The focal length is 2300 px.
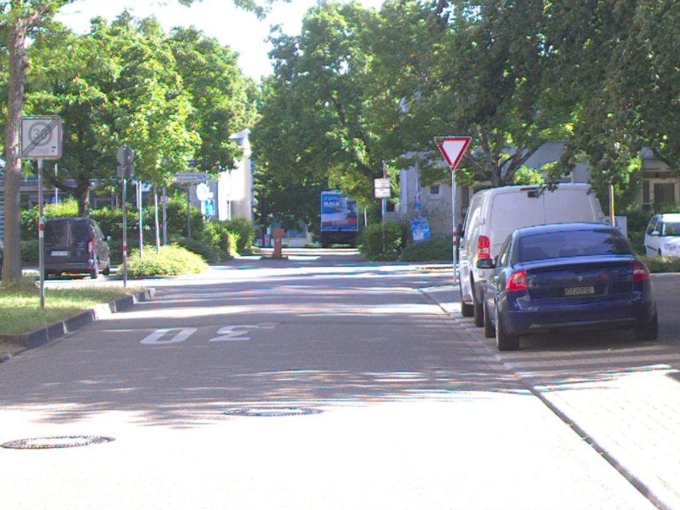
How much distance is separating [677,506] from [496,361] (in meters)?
12.3

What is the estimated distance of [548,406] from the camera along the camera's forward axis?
18829 millimetres

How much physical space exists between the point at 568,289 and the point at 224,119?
53.9m

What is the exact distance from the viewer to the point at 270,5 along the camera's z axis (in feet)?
149

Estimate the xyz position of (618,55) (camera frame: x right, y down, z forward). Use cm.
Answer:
(300, -214, 2465)

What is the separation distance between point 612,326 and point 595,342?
1529 mm

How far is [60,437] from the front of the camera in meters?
16.3

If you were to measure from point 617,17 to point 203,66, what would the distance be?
54990 millimetres

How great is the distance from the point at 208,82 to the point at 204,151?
793 cm

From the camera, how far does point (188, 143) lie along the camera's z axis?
222 ft

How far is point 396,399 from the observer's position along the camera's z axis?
19.4 m

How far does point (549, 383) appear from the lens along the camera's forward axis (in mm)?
21131

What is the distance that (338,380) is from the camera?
2162cm

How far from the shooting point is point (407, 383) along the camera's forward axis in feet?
69.5

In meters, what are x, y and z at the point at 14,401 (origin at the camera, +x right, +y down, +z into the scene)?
(-2.85, 1.27, 20.19)

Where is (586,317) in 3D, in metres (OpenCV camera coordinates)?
(2.71, 0.68, 25.22)

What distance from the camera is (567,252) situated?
25984 millimetres
